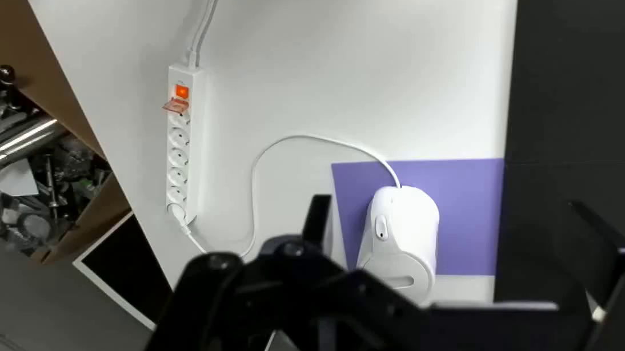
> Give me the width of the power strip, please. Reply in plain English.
Just about 5.9 cm.
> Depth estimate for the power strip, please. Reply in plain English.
About 69.5 cm from the camera.
